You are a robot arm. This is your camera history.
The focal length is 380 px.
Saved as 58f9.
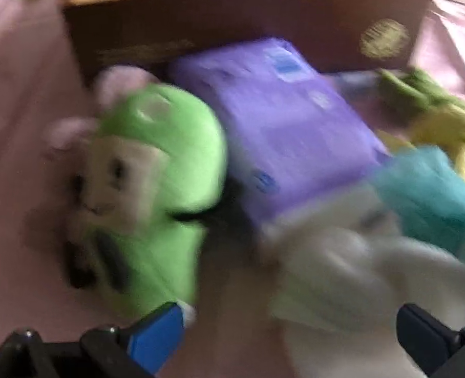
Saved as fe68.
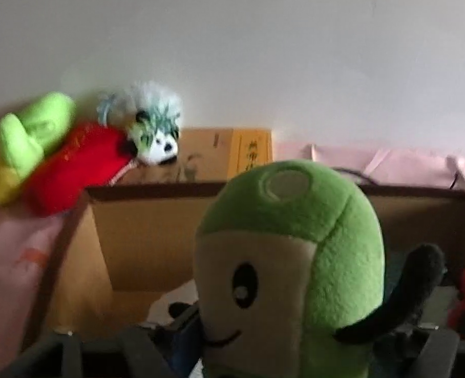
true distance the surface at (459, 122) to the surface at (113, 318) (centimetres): 53.6
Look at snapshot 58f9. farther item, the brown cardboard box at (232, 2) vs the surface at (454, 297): brown cardboard box at (232, 2)
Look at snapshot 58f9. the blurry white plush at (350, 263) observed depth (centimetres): 17.5
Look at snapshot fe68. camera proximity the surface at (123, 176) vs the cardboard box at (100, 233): cardboard box at (100, 233)
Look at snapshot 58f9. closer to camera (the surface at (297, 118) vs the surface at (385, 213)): surface at (385, 213)
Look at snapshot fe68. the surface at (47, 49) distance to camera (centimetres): 47.0
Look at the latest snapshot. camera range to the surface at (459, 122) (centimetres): 50.6
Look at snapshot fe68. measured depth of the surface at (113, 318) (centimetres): 28.9
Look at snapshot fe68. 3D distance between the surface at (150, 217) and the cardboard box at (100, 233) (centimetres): 4.4
